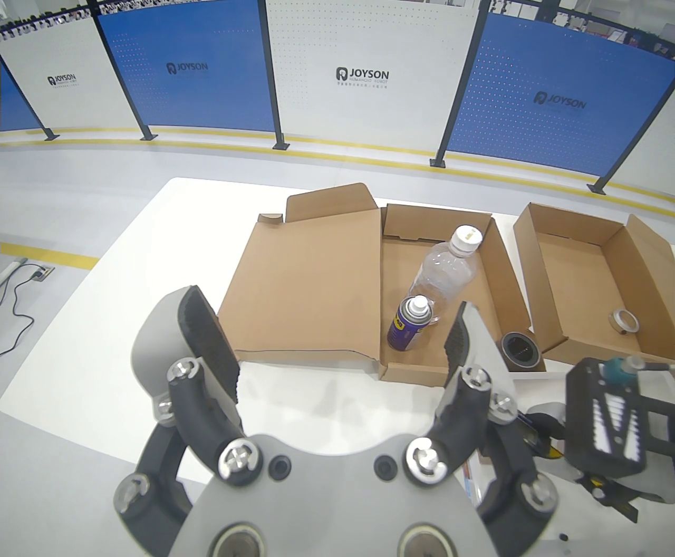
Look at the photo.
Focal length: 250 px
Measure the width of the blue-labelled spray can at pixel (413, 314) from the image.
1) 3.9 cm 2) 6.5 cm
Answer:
1)
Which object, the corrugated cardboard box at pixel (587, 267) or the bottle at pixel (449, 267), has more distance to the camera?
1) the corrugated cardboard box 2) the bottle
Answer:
1)
